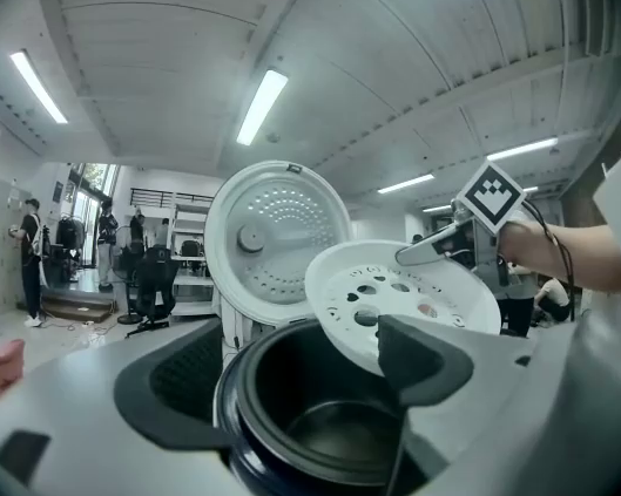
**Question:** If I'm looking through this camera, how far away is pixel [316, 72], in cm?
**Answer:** It's 125.3 centimeters away.

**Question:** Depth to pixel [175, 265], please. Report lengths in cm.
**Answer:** 178.8 centimeters, roughly.

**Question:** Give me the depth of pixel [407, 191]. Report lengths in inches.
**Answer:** It's roughly 178.7 inches from the lens.

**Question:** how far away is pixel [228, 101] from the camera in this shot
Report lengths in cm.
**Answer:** Somewhere near 148.7 centimeters.

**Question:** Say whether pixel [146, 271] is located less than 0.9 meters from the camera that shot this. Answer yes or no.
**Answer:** no

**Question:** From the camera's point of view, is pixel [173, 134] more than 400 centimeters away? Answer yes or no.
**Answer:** no

